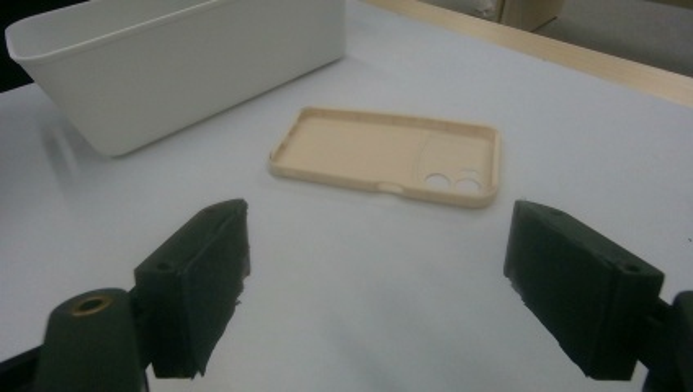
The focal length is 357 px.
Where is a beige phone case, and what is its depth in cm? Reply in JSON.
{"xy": [391, 152], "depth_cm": 27.9}
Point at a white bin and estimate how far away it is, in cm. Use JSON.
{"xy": [178, 56], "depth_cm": 28.1}
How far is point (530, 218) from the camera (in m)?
0.09
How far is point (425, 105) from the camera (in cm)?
32.0
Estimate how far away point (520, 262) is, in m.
0.09
